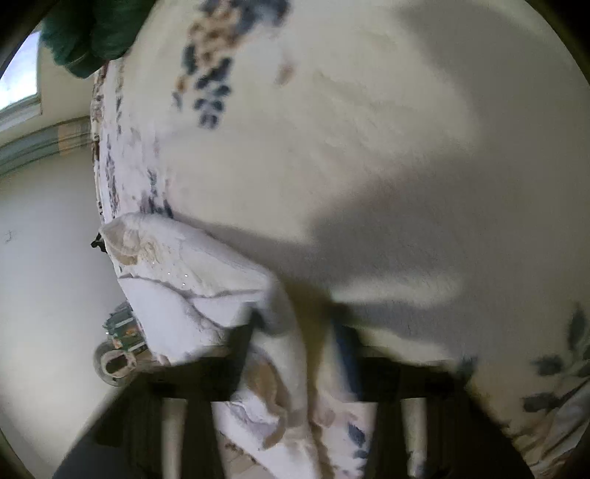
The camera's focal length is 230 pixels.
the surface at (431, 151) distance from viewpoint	6.3 cm
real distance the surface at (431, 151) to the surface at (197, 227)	16.7 cm
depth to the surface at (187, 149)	14.7 cm
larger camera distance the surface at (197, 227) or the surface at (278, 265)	the surface at (197, 227)
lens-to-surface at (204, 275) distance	15.4 cm
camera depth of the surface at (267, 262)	13.3 cm
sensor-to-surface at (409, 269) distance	8.3 cm
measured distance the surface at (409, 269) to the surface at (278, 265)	7.1 cm
